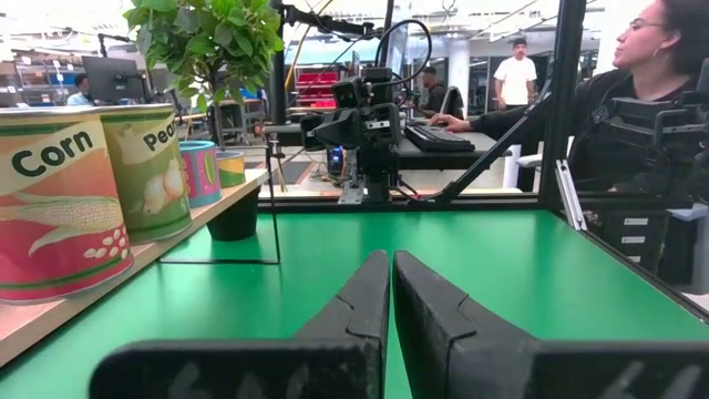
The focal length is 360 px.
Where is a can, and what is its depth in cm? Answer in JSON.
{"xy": [64, 245], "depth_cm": 19.2}
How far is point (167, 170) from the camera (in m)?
0.269
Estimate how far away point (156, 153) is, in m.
0.260
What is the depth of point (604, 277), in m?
0.495
